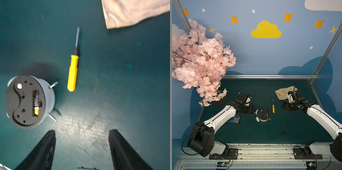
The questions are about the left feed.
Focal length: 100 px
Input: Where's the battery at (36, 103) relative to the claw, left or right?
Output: Easy: left.
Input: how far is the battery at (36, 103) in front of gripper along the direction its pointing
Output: Approximately 11.5 centimeters.
